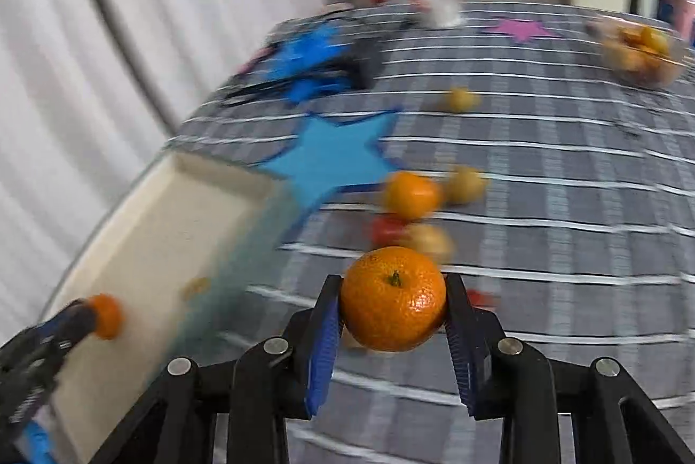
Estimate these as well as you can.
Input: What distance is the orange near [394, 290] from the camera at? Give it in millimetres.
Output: Approx. 98 millimetres.
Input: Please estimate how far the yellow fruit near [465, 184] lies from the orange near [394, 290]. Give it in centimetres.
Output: Approx. 12.9 centimetres.
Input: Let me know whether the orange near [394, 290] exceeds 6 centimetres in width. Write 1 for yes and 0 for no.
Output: 0
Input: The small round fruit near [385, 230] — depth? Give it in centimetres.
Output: Approx. 20.0 centimetres.
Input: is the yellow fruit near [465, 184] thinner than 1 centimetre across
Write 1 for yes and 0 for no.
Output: 0
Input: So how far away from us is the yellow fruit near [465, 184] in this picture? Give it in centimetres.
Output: Approx. 21.2 centimetres.
